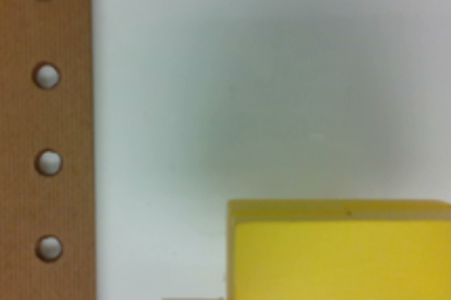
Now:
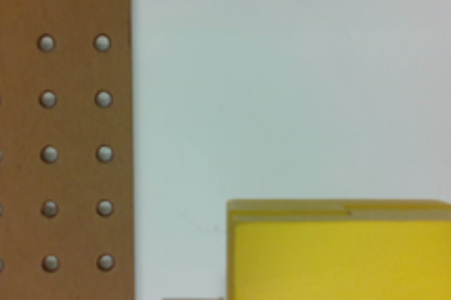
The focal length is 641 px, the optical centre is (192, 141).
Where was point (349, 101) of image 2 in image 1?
[433, 79]
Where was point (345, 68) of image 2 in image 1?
[426, 26]
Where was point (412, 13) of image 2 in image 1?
out of view
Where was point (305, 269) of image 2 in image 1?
moved
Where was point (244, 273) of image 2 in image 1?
moved
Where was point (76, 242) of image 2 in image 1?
out of view
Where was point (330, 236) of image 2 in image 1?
moved
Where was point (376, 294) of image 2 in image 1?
moved
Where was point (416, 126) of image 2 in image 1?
out of view
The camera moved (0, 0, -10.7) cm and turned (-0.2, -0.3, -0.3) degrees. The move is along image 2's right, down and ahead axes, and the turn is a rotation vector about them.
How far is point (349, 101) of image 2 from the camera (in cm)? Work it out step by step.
Same point in image 1: (433, 79)
Lens distortion: small
With the camera's turn undone = (433, 79) rotated by (0.2, 0.3, 0.3) degrees = (437, 78)
Parallax in x = 437 − 349 = 88 px
Pixels from centre = 437 − 192 = 245 px
Depth = (focal length × move right − pixels from centre × move ahead) / parallax = (641 × 0 − 245 × (-10.7)) / 88 = (0 − (-2621.5)) / 88 = 2621.5 / 88 = 29.8 cm
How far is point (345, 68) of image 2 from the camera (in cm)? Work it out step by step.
Same point in image 1: (426, 26)
Lens distortion: small
With the camera's turn undone = (426, 26) rotated by (0.2, 0.3, 0.3) degrees = (431, 25)
Parallax in x = 431 − 345 = 86 px
Pixels from centre = 431 − 192 = 239 px
Depth = (focal length × move right − pixels from centre × move ahead) / parallax = (641 × 0 − 239 × (-10.7)) / 86 = (0 − (-2557.3)) / 86 = 2557.3 / 86 = 29.7 cm
